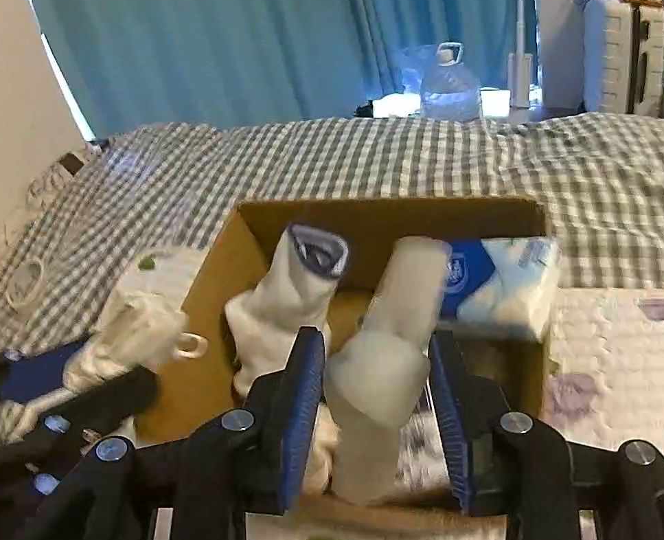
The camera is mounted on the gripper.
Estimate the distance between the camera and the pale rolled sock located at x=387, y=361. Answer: 12.6 centimetres.
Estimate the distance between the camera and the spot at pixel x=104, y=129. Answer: 84.3 centimetres.
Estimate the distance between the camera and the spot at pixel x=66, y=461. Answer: 10.2 centimetres.
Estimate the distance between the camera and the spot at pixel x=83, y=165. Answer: 72.5 centimetres.
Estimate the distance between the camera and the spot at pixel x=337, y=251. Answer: 26.4 centimetres.
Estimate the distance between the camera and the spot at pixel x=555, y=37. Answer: 153.1 centimetres.
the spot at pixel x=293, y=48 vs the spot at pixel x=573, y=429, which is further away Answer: The spot at pixel x=293, y=48.
